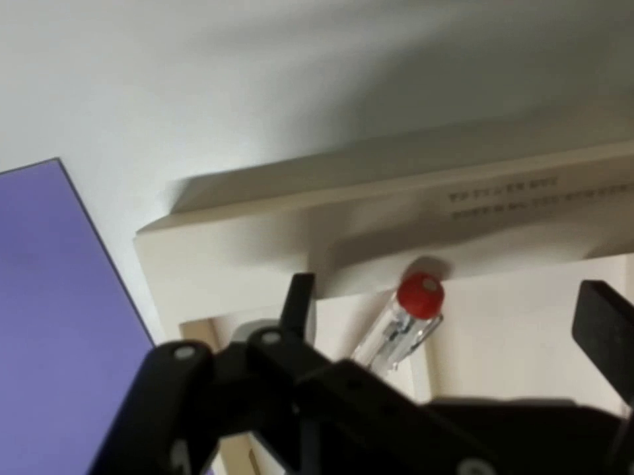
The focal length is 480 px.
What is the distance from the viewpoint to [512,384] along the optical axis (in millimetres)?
215

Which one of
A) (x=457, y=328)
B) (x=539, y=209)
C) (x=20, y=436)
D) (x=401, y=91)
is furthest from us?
(x=20, y=436)

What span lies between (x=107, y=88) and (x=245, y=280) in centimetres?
8.4

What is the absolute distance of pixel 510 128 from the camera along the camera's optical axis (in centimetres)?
17.4

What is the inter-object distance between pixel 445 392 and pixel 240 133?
14.5cm

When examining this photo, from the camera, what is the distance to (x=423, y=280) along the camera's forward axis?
159 millimetres

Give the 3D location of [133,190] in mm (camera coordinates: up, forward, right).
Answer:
(18, 192, -70)

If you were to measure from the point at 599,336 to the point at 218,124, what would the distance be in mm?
146

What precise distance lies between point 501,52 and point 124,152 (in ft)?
0.464

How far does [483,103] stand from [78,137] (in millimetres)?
148

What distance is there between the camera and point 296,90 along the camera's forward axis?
6.88 inches

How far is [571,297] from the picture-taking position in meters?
0.195

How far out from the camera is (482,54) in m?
0.166

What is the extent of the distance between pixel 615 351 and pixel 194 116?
157 millimetres

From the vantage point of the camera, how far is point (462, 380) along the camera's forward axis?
21.6 centimetres

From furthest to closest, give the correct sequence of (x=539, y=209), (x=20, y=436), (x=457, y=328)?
(x=20, y=436), (x=457, y=328), (x=539, y=209)

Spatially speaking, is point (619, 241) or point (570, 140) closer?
point (619, 241)

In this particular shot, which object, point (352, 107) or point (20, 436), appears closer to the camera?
point (352, 107)

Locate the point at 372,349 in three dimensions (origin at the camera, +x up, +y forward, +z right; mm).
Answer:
(-45, 192, 22)

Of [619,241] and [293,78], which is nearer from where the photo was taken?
[619,241]

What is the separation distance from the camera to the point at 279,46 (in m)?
0.170

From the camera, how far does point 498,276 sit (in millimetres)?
195

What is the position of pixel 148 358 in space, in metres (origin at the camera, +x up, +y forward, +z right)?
(-0.027, 0.109, -0.037)
